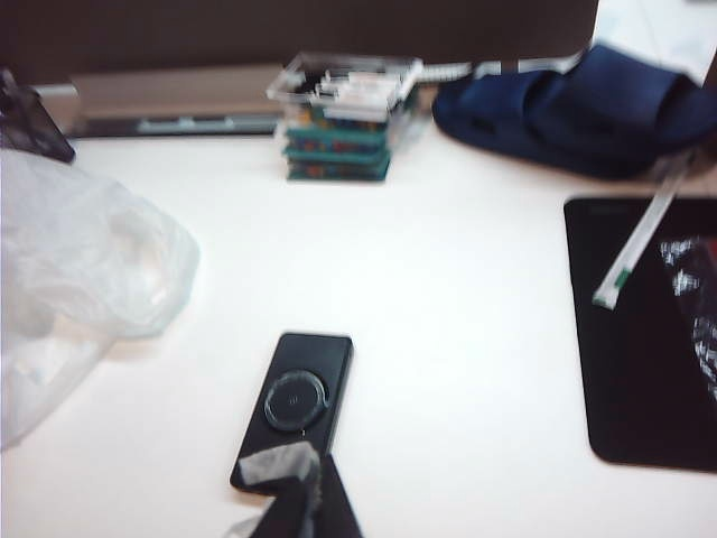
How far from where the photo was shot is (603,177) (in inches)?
21.96

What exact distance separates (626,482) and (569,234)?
0.791ft

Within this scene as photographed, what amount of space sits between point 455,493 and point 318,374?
0.466 ft

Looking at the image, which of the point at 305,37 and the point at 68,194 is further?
the point at 305,37

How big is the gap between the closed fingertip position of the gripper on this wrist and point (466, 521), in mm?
309

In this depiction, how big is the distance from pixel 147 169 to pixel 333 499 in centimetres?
71.6

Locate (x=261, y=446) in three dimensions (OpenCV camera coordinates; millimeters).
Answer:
(-81, 140, 400)

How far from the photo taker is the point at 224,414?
1.452 feet

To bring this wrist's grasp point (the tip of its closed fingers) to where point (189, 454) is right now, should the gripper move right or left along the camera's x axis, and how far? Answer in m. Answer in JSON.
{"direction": "left", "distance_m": 0.136}

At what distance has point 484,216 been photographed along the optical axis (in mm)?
551

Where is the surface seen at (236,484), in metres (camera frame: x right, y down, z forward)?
(-0.097, 0.164, 0.387)

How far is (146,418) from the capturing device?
452 millimetres

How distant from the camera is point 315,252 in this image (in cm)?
55.5

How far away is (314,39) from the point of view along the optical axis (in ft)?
2.393

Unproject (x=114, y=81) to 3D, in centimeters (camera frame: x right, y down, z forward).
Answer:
(-39.7, -29.6, 81.4)

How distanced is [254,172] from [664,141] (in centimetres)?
46.9

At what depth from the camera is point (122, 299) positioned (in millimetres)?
500

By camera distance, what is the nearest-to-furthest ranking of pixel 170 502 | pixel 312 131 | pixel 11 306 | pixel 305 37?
pixel 170 502
pixel 11 306
pixel 312 131
pixel 305 37

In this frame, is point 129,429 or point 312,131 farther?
point 312,131

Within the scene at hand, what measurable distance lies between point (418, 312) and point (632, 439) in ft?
0.652

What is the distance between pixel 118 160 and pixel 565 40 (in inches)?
25.10

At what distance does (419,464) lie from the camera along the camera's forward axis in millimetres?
389

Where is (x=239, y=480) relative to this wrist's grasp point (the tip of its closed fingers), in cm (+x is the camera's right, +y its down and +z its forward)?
(-8.7, 12.4, 29.3)

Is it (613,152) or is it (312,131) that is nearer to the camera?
(613,152)

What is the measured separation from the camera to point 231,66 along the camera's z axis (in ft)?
2.539

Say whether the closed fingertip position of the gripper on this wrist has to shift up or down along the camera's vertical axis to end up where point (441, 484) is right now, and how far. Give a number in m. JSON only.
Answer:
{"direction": "down", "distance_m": 0.123}

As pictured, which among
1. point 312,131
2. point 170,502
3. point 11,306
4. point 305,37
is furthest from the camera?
point 305,37
